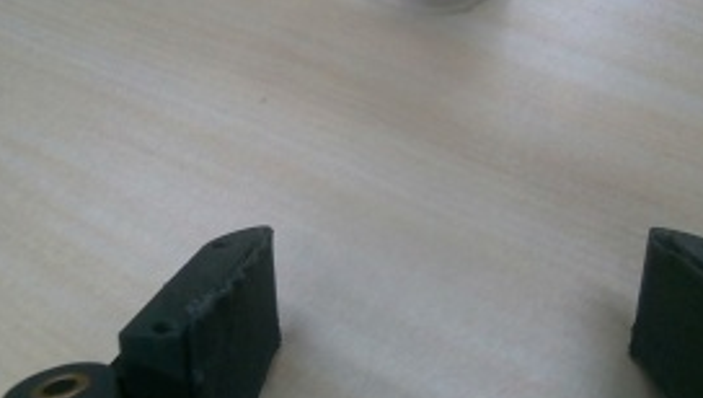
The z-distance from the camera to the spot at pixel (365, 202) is 12.5 cm.
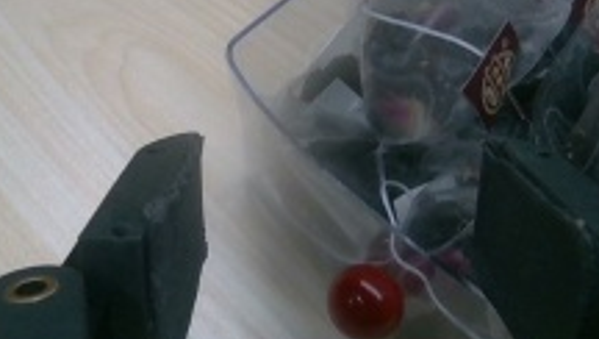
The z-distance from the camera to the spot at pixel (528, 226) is 8.4 cm.
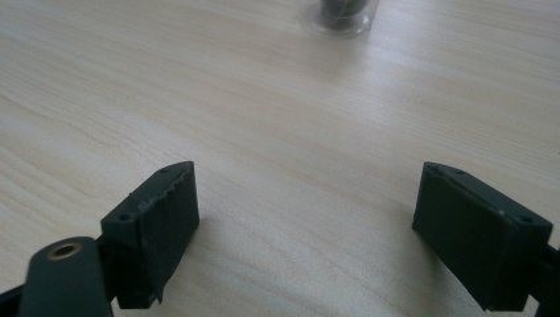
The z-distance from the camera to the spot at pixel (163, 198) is 6.9 cm.
